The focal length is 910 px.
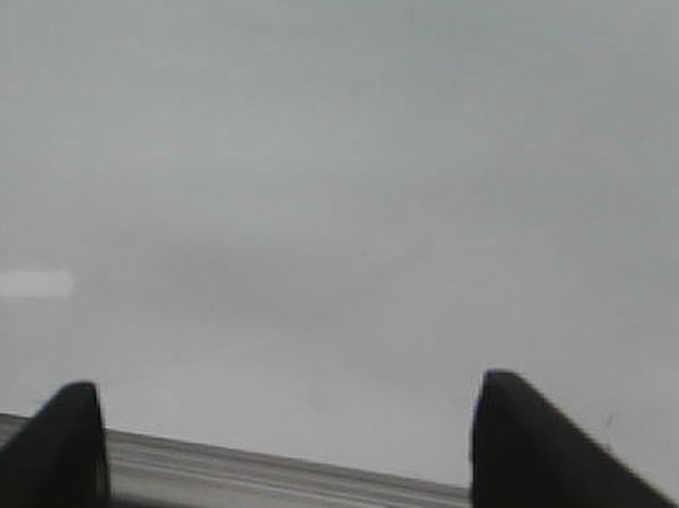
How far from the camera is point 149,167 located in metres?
0.28

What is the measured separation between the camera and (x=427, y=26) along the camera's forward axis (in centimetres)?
25.1

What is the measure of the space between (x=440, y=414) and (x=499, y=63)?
0.329 ft

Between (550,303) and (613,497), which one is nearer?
(613,497)

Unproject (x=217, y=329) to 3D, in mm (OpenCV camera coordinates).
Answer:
(-37, 23, 277)

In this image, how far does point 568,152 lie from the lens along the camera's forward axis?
24.7cm

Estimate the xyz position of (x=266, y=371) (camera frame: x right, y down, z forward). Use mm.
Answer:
(-22, 35, 275)

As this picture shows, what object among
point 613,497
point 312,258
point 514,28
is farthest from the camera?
point 312,258

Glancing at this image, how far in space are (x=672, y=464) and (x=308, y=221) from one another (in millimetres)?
118

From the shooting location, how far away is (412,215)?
0.26 m

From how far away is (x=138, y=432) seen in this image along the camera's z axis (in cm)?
28.5

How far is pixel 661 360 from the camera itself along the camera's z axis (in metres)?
0.25

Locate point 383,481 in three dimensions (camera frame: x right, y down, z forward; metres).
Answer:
(0.012, 0.064, 0.264)

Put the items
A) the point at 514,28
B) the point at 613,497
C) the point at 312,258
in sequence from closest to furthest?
the point at 613,497 → the point at 514,28 → the point at 312,258

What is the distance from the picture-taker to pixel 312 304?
0.27 metres

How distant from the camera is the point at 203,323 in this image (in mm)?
278

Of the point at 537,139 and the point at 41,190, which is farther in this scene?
the point at 41,190

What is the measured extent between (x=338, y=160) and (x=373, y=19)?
0.135 feet

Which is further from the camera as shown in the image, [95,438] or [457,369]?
[457,369]

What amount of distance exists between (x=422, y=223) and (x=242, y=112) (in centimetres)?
6.3

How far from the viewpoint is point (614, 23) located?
240mm

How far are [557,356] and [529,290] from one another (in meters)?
0.02

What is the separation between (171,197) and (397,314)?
0.08 meters
